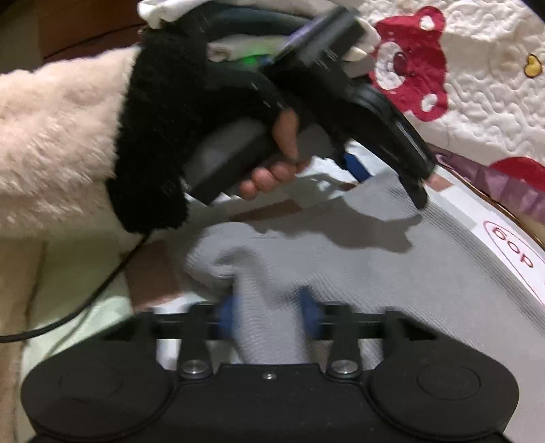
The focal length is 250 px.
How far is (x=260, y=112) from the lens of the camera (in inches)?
5.38

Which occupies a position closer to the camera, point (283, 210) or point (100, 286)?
point (100, 286)

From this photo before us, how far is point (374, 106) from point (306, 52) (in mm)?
52

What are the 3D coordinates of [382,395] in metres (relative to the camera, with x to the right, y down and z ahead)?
(0.024, 0.033, 0.042)

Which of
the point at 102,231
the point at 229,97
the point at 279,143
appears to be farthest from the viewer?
the point at 102,231

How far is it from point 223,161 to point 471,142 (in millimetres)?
401

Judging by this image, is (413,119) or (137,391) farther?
(413,119)

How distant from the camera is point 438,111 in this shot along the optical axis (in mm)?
333

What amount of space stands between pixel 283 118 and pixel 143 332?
0.13 meters

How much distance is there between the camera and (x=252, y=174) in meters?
0.16

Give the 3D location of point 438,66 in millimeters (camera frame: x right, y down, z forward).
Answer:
(296, -296, 294)

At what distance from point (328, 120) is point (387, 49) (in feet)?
1.39

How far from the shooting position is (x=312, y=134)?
0.548 ft

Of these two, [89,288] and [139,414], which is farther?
[89,288]

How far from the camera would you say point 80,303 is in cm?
14.8

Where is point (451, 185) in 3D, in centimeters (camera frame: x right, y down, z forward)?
(27.7, -7.8, 30.9)

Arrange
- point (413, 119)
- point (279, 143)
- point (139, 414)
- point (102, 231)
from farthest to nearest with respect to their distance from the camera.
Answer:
point (413, 119) > point (102, 231) > point (279, 143) > point (139, 414)

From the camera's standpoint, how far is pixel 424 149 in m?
0.15

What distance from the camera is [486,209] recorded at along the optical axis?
0.27 metres

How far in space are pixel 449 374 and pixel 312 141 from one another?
6.45 inches

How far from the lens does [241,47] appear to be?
209 mm

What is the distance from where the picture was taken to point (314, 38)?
122mm

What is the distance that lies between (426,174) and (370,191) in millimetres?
96
